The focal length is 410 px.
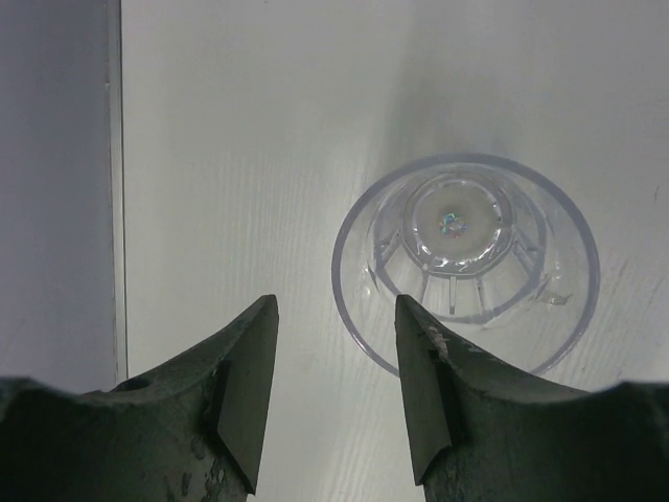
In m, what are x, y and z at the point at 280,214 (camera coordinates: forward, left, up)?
(0.237, 0.035, 0.020)

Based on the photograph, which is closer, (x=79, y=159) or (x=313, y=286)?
(x=313, y=286)

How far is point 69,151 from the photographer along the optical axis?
27.1 centimetres

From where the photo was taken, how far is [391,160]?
0.212m

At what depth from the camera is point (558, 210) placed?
0.648 feet

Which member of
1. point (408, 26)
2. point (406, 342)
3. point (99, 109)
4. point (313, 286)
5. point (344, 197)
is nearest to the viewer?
point (406, 342)

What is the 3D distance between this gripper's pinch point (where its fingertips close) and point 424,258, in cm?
8.9

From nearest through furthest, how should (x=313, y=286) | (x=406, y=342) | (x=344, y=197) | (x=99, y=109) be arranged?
1. (x=406, y=342)
2. (x=344, y=197)
3. (x=313, y=286)
4. (x=99, y=109)

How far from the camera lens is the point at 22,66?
23.7 cm

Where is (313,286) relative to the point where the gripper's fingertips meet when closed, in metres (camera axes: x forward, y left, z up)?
(0.097, 0.014, -0.002)

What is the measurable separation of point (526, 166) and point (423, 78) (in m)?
0.065

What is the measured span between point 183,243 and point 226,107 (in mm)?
91

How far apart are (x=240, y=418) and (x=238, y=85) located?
18.5 centimetres

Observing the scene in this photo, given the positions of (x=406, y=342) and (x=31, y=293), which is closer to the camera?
(x=406, y=342)

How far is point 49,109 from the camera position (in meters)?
0.255

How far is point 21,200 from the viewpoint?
0.257m

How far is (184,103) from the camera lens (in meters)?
0.232

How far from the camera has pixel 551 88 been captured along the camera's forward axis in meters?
0.184

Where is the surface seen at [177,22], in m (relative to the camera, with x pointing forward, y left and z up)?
(0.220, 0.089, 0.124)

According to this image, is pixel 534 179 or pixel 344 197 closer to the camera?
pixel 534 179

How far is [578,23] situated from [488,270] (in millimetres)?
118

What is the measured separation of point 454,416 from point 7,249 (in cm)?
29.9

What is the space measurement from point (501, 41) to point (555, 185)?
0.072 metres

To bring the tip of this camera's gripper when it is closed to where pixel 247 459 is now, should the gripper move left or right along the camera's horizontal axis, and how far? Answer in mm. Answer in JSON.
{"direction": "left", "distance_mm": 20}

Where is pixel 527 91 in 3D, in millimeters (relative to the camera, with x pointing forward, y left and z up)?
(186, -86, 73)

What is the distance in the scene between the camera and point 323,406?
0.271 meters

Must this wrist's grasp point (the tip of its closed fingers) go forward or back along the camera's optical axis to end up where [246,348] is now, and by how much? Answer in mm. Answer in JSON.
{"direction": "back", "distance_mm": 52}
